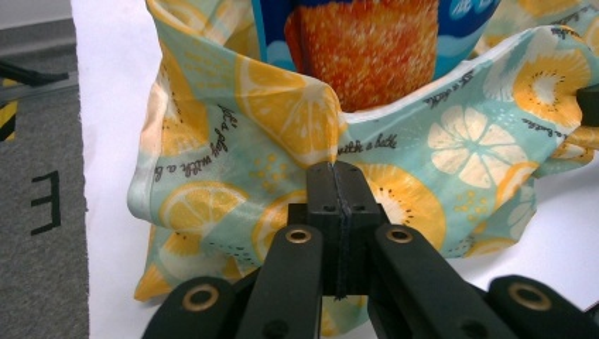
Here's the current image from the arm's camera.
Question: In this photo, does the spot at 72,30 lie less than 100 in from the point the shot was taken from? (yes/no)
Answer: Yes.

Question: If you stretched a string from the spot at 72,30 straight to the spot at 257,96, how long would it be?
Answer: About 62.3 in.

Question: Please tell me the depth of the spot at 257,96 as seen from the camera.
Answer: About 4.0 in.

Question: Estimate how far from the lens the spot at 420,103 is.
Answer: About 4.8 in.

